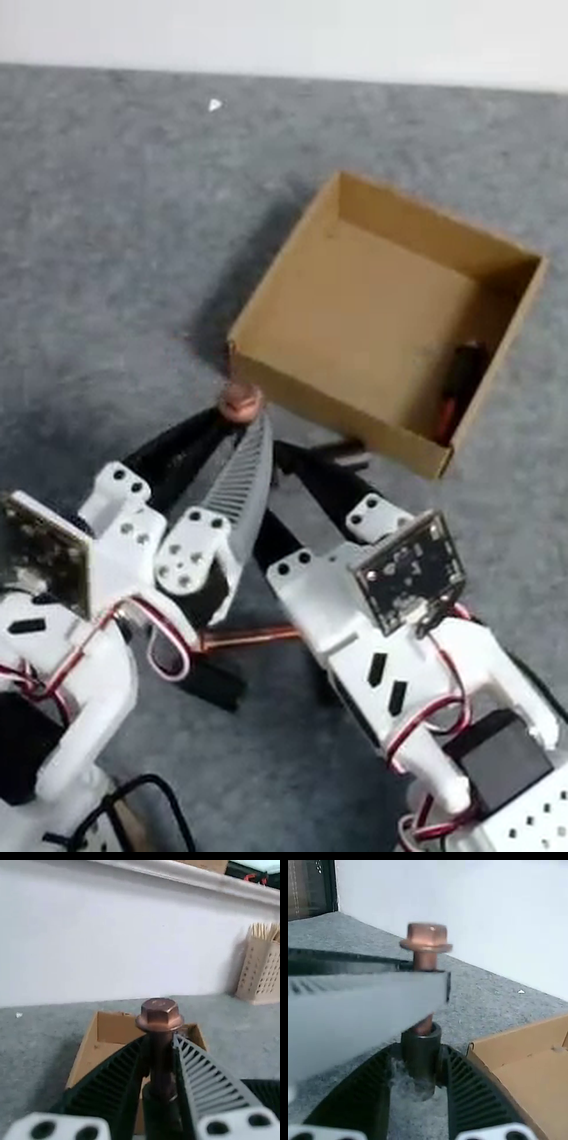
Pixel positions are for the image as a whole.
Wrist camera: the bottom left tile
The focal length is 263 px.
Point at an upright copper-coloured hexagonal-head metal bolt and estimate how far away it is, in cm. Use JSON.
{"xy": [159, 1016], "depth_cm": 10.6}
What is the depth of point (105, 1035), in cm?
37.9
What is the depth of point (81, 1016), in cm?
45.8
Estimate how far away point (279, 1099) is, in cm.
12.1
